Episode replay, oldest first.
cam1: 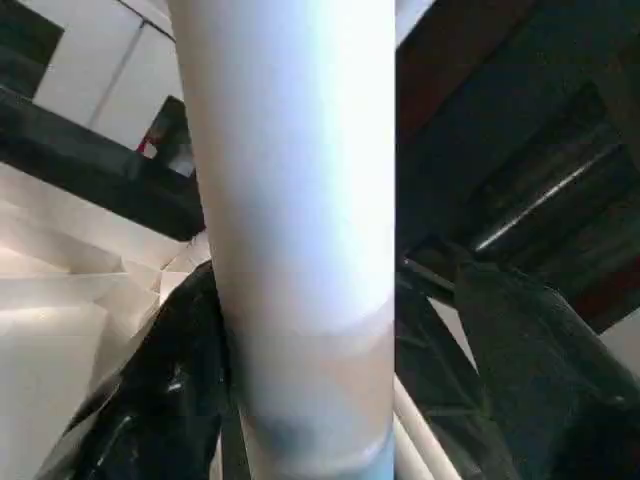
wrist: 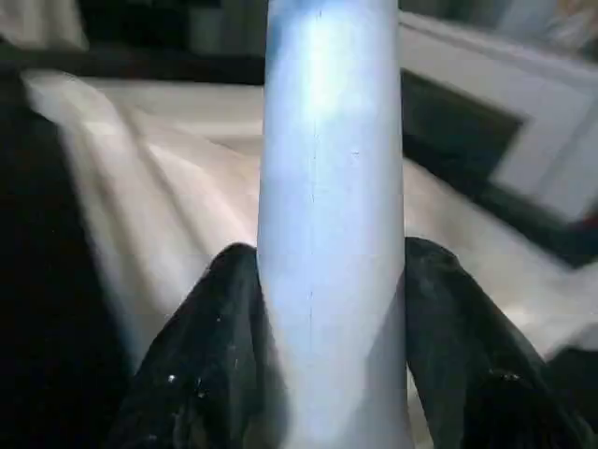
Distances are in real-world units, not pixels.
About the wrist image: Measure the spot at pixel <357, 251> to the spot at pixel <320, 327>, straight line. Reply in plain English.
It comes to 20 mm.

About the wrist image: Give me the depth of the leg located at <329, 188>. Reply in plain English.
Approximately 90 mm.

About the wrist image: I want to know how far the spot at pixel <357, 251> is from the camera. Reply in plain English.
Approximately 86 mm.

